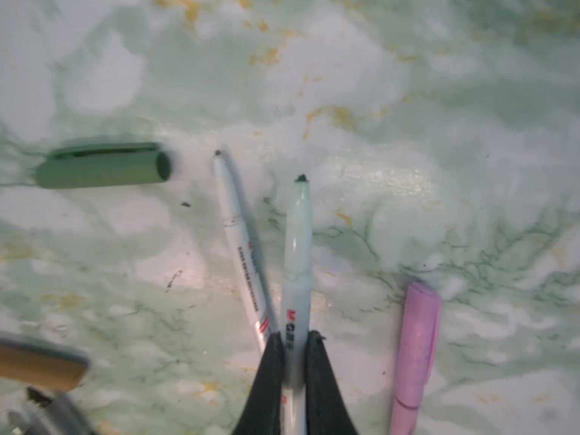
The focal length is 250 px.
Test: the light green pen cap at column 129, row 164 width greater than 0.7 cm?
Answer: Yes
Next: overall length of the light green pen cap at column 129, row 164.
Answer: 5.9 cm
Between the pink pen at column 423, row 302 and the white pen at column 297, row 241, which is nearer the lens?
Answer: The white pen
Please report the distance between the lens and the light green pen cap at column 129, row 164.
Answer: 10.6 cm
